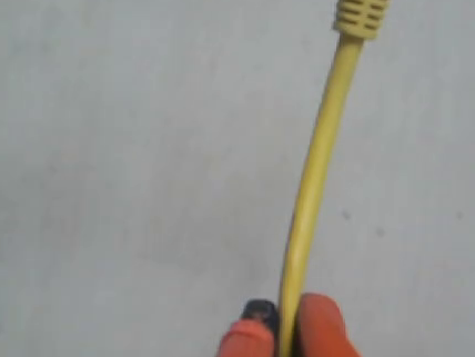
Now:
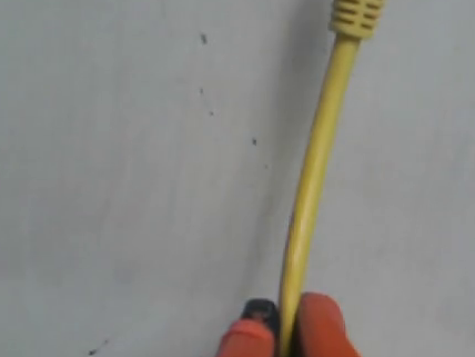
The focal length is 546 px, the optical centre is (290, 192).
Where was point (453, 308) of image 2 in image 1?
out of view
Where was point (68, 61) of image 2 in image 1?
out of view
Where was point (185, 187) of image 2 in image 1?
out of view
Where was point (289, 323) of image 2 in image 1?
on the gripper
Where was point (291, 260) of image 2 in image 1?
moved
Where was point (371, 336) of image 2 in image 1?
out of view
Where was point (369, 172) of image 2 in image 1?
out of view
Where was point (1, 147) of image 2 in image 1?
out of view
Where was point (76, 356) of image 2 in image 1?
out of view
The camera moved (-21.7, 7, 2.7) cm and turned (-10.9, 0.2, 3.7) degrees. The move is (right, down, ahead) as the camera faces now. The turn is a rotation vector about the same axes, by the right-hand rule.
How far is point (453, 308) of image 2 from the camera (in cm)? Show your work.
Match in image 1: out of view, so can't triangulate
Depth ≈ 18.9 cm
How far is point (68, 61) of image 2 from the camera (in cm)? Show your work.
Match in image 1: out of view, so can't triangulate
Depth ≈ 13.3 cm
